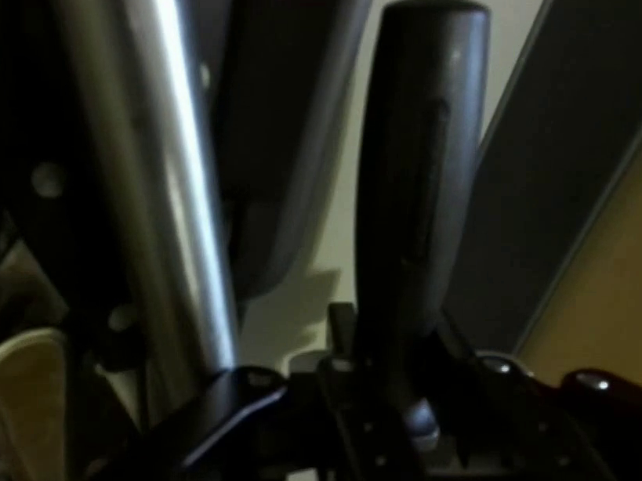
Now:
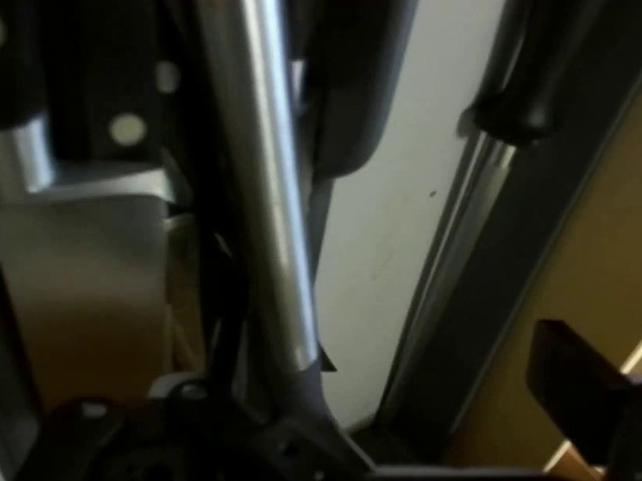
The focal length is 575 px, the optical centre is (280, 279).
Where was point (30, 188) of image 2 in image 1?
out of view
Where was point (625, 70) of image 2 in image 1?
[574, 212]
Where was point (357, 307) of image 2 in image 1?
hidden
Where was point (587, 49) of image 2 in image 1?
[534, 187]
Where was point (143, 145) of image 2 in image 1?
out of view
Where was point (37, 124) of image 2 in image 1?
out of view
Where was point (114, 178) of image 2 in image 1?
out of view
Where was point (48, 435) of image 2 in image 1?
on the gripper
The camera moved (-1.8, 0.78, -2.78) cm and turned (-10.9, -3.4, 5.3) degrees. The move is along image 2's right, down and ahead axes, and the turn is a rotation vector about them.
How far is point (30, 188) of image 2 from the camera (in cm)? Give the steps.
Same point in image 1: out of view, so can't triangulate
Depth ~ 11.6 cm
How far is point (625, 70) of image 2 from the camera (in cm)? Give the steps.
Same point in image 1: (574, 212)
Lens distortion: small
Without the rotation = (574, 212) rotated by (10.9, 3.4, -5.3) degrees = (620, 62)
Shift in y = 62 - 70 = -8 px, too small to triangulate
Depth ~ 19.2 cm
